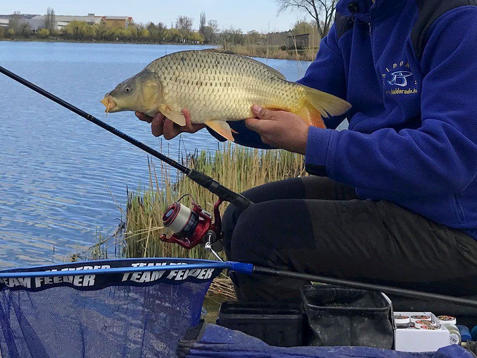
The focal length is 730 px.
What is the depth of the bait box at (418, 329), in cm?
168.7
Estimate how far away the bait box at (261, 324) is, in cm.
177.1
